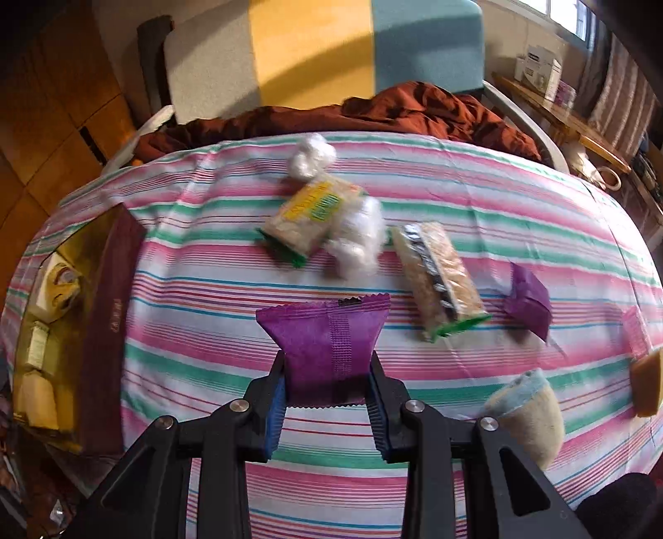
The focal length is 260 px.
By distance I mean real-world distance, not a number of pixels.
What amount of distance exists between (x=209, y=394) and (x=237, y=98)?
0.926 m

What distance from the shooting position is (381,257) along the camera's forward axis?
8.51 inches

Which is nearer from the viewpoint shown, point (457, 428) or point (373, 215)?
point (457, 428)

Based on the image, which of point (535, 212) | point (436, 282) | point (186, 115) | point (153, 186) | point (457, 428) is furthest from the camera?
point (186, 115)

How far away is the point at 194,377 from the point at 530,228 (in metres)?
0.376

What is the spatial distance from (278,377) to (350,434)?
8.9 centimetres

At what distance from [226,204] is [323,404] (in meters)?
0.242

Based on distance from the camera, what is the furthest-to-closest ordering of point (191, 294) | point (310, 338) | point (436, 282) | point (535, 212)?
point (535, 212), point (191, 294), point (436, 282), point (310, 338)

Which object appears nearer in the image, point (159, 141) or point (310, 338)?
point (310, 338)

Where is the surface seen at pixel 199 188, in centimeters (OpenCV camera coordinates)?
(-17.2, -13.6, 29.5)

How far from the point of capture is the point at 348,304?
0.102m

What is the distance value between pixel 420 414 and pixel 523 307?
0.151 meters

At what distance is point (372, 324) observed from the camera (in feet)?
0.334

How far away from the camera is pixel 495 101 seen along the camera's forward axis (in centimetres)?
48.2

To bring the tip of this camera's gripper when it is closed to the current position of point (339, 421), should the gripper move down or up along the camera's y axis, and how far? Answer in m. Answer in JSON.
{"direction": "down", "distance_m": 0.052}

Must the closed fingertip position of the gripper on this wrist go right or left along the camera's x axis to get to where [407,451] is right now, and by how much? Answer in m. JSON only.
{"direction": "right", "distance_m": 0.024}

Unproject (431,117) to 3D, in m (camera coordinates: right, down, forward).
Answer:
(0.218, -0.355, 0.403)

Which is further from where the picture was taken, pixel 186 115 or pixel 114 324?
pixel 186 115

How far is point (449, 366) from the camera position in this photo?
0.549 ft

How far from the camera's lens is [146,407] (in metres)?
0.161

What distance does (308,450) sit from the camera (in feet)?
0.482

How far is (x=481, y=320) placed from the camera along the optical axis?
0.556 ft

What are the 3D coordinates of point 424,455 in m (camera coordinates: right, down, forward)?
(0.028, 0.047, 0.057)

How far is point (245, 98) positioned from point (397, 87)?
0.574 m

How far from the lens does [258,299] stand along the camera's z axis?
0.670 feet

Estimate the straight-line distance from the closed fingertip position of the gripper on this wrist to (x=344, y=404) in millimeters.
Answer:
27

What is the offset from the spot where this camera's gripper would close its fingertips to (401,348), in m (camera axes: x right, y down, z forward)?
(0.054, 0.007, 0.048)
